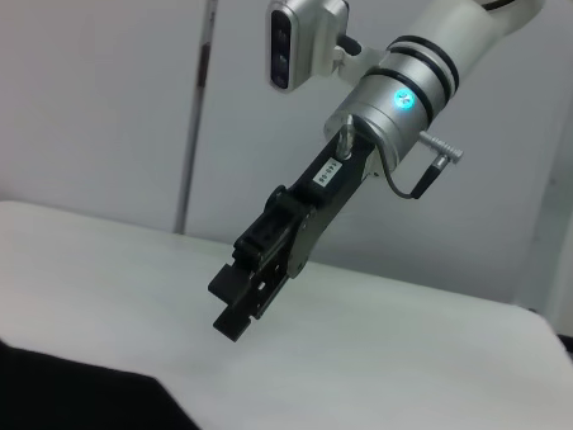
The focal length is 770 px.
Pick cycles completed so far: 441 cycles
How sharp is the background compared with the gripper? Softer and blurrier
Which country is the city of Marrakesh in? Marrakesh is in Morocco.
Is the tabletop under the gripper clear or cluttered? The tabletop under the gripper is clear.
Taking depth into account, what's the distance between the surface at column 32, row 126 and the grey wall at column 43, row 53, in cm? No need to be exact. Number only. 8
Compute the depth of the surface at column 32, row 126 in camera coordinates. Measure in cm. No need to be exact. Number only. 81
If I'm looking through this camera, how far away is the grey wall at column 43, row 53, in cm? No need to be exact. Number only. 79
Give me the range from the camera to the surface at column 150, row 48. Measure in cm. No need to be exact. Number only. 78
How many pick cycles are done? 441 cycles
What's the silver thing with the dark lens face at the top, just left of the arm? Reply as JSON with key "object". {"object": "camera"}
